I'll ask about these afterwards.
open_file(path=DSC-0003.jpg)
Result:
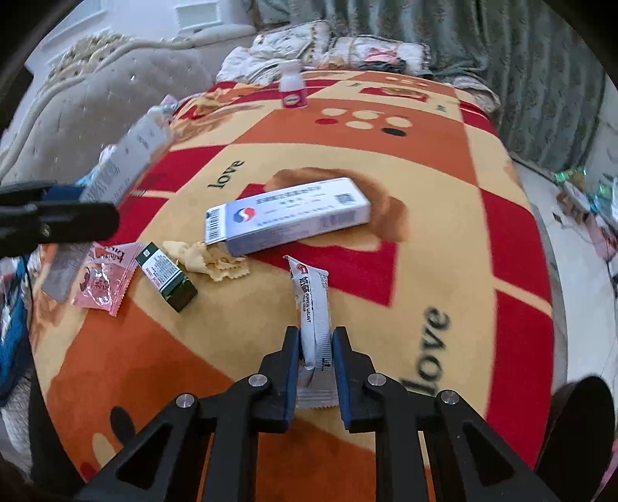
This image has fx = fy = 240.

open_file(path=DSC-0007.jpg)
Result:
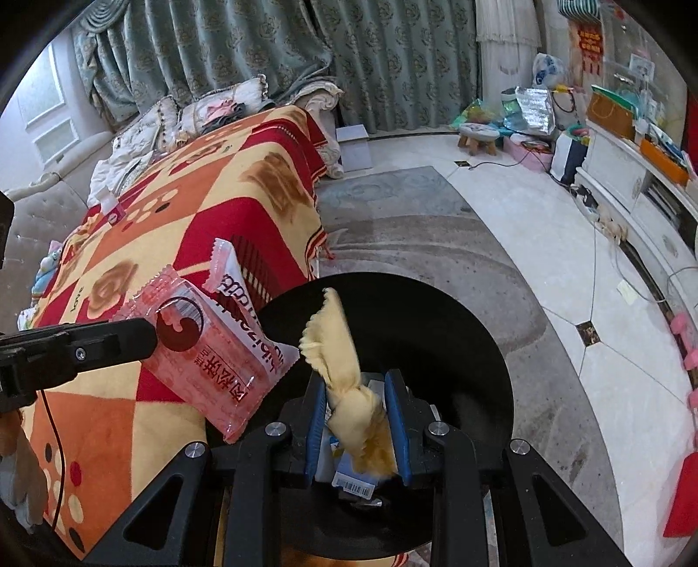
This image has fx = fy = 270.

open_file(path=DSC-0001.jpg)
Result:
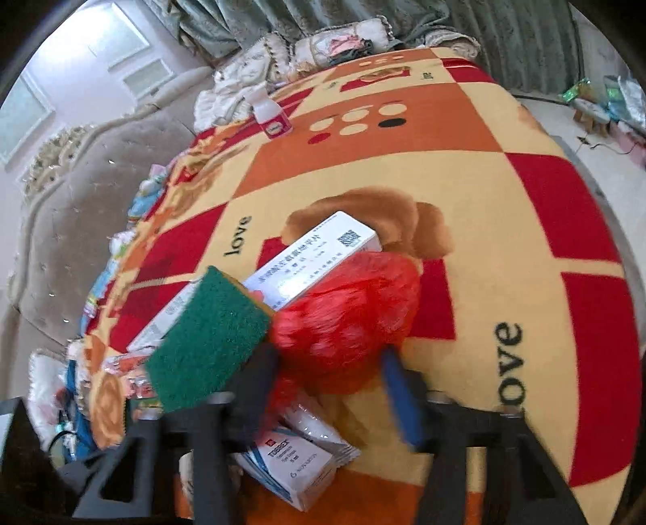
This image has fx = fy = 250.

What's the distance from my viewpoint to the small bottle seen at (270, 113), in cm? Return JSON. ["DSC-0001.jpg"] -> {"result_cm": 34.3}
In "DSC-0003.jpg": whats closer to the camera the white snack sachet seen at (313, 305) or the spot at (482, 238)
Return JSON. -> {"result": "white snack sachet seen at (313, 305)"}
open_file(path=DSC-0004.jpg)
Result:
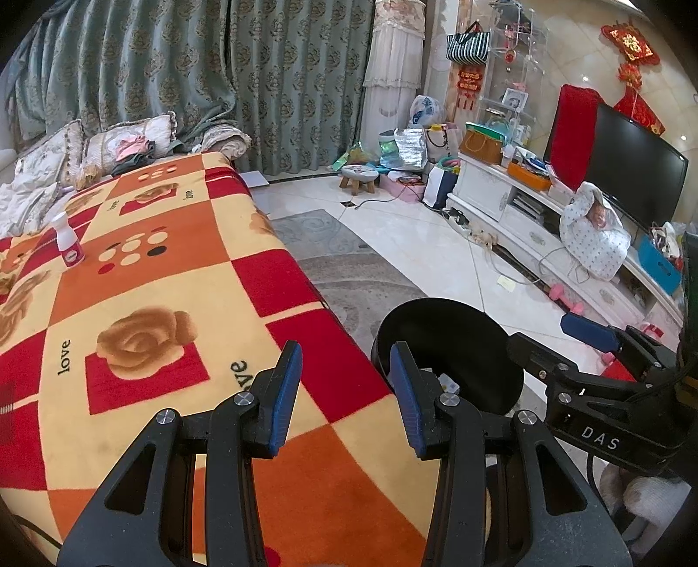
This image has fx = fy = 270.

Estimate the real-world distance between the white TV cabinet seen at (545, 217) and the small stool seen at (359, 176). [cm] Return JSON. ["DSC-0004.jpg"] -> {"result_cm": 125.2}
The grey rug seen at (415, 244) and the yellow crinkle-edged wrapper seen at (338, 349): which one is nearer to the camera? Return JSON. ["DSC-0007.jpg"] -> {"result": "yellow crinkle-edged wrapper"}
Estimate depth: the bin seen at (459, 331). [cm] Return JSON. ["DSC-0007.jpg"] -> {"result_cm": 18.1}
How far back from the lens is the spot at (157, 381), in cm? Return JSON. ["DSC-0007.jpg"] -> {"result_cm": 16.4}
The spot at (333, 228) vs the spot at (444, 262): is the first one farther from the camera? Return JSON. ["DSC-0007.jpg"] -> {"result": true}
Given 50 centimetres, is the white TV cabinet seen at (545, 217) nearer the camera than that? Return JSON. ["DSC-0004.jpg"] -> {"result": false}
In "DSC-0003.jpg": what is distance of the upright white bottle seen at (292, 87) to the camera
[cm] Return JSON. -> {"result_cm": 34.0}
